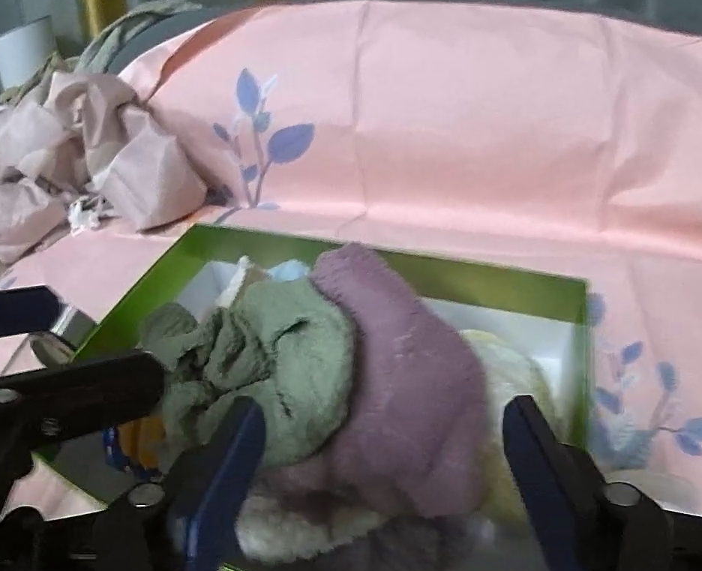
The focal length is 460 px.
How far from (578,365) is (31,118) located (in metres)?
0.547

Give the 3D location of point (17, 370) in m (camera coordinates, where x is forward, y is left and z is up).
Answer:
(0.311, 0.282, -0.070)

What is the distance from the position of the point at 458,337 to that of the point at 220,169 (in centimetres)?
40.3

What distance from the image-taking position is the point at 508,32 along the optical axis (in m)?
0.379

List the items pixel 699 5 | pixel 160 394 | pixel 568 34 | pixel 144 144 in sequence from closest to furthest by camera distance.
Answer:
pixel 160 394
pixel 568 34
pixel 144 144
pixel 699 5

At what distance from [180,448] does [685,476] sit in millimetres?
268

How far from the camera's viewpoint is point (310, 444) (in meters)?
0.155

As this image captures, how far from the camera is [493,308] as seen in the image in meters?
0.277

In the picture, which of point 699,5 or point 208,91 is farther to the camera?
point 699,5

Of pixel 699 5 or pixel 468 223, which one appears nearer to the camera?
pixel 468 223

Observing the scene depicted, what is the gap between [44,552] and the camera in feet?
0.201

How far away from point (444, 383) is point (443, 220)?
1.004 ft

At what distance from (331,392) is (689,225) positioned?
405 mm

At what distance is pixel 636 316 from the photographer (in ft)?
0.991

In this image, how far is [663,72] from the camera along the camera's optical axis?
338 millimetres

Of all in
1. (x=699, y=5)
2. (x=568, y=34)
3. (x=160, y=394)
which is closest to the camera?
(x=160, y=394)

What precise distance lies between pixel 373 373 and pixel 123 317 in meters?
0.182

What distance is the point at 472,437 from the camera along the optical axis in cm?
16.9

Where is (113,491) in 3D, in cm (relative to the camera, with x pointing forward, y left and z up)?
(22.1, 13.8, -11.7)

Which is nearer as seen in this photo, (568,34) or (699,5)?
(568,34)

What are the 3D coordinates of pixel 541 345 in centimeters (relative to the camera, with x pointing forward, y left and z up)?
(27.9, -12.2, -3.9)

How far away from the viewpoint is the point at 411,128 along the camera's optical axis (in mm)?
417

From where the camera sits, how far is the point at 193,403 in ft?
0.556
